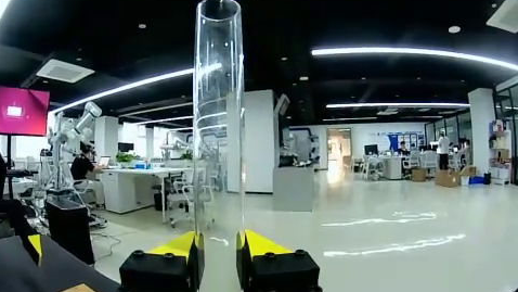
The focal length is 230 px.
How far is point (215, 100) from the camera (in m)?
0.102
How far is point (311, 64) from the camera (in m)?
3.724
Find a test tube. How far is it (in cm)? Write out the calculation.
Location: (217, 94)
Edges: (193, 189), (243, 189)
Size in the image = 243 - 193 = 50 px
Physical size ~ 2.2 cm
Depth = focal length * physical size / size in the image = 230 * 2.2 / 50 = 10.1 cm
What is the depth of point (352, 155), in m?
5.171
